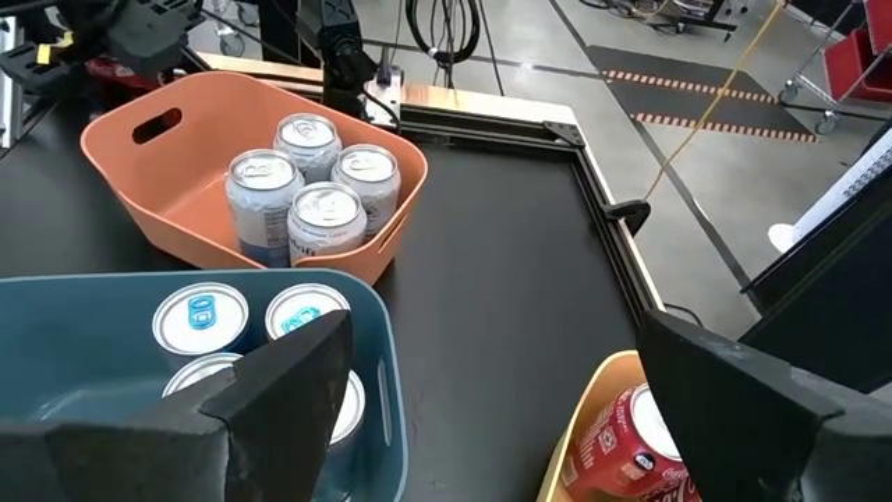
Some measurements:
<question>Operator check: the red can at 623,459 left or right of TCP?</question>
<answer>Right.</answer>
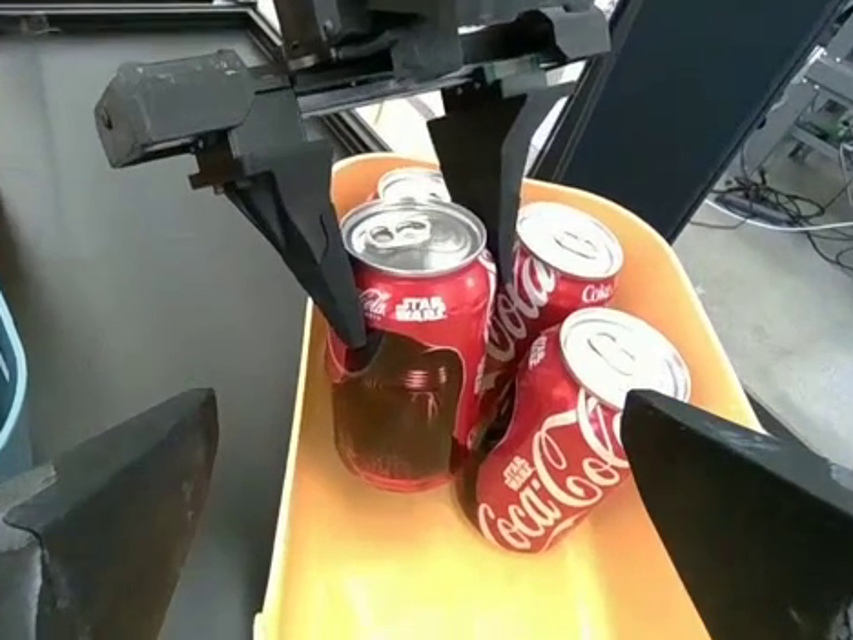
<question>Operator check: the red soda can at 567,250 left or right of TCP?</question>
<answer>Right.</answer>
